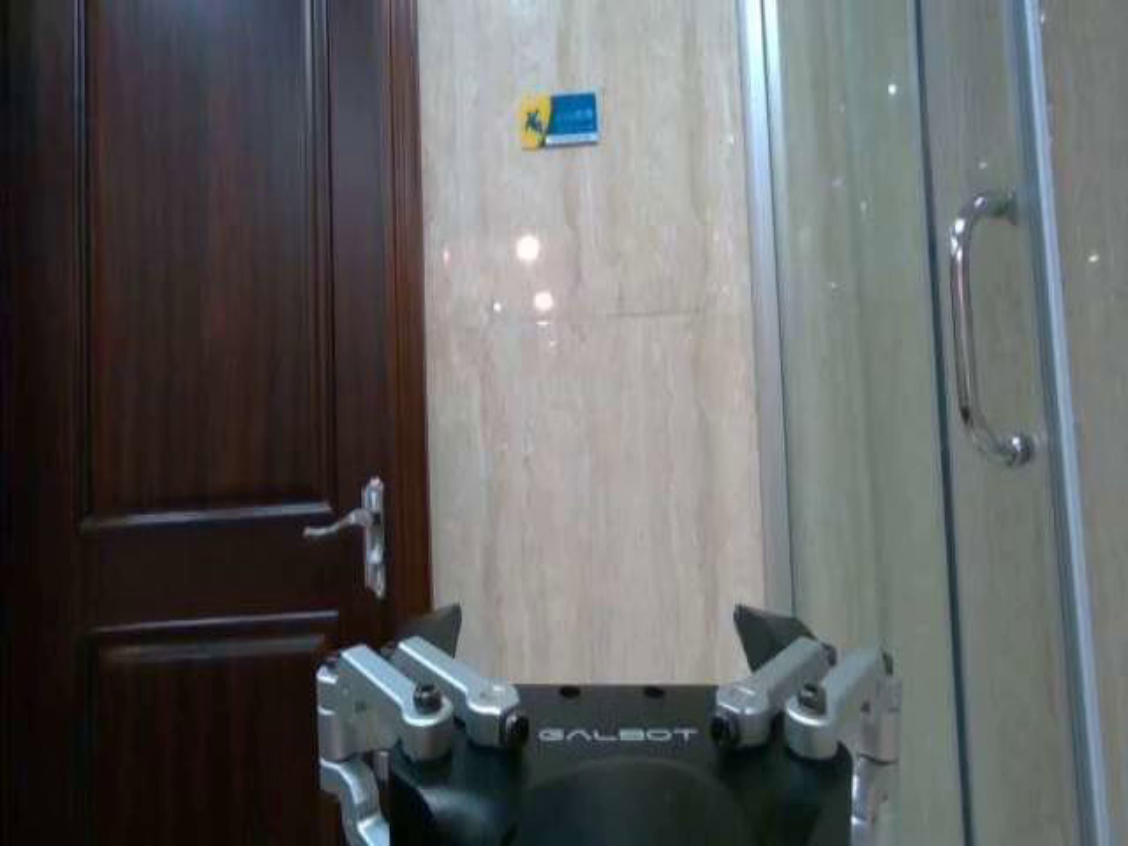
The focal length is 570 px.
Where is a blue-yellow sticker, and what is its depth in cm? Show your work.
Location: (554, 118)
Edges: (521, 123), (598, 118)
Apparent size = sqrt((598 - 521)^2 + (123 - 118)^2) = 77 px
Real size ≈ 12.1 cm
Distance = focal length * real size / apparent size = 570 * 12.1 / 77 = 89.6 cm
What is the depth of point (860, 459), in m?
0.678
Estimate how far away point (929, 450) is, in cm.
51.9
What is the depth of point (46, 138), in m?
0.991
